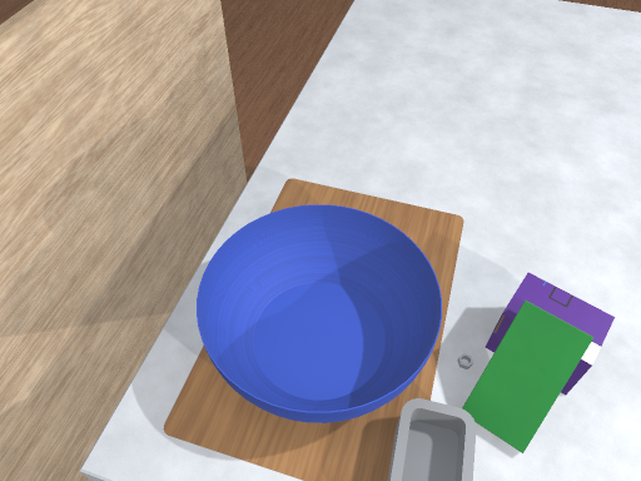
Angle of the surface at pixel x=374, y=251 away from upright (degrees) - 26°
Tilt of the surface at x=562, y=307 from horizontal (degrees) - 0°
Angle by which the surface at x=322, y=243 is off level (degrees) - 58°
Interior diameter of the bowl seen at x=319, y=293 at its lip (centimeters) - 21.7 cm
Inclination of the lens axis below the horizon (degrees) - 51°
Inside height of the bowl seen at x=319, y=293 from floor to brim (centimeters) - 7.9 cm
